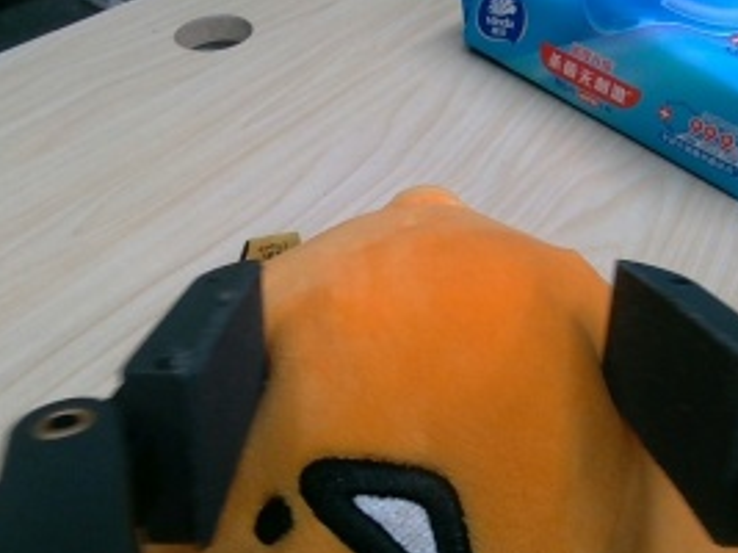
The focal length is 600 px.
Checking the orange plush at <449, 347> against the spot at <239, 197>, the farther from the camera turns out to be the spot at <239, 197>.
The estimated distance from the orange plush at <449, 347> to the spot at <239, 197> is 19.9 centimeters.
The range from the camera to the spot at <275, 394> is 9.6 centimeters.
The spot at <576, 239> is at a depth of 25.3 centimeters.
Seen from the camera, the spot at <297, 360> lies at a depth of 9.8 centimeters.
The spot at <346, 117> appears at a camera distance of 31.6 centimeters.
